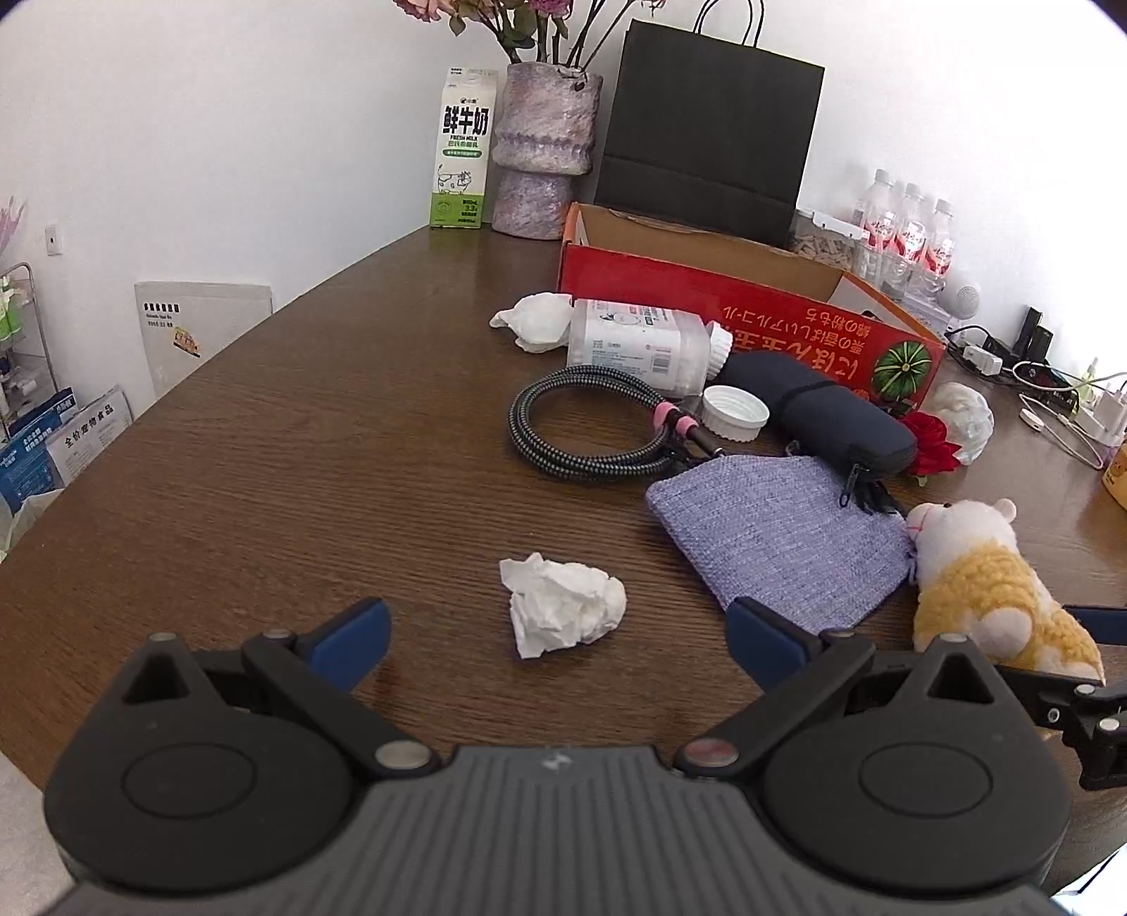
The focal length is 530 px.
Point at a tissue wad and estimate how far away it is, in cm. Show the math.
Location: (561, 605)
Endpoints: (558, 563), (576, 643)
Apparent size = √((576 - 558)² + (643 - 563)²) = 82 px
Real size ≈ 2.7 cm
Distance from the camera = focal length · real size / apparent size = 530 · 2.7 / 82 = 17.5 cm
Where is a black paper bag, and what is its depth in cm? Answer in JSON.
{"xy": [710, 128], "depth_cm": 54.0}
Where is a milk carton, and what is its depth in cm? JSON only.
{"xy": [471, 90], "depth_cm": 55.4}
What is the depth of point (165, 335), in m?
0.922
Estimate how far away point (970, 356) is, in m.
0.613
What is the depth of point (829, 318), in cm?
34.8
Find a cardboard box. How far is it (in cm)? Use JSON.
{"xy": [780, 300], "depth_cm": 34.4}
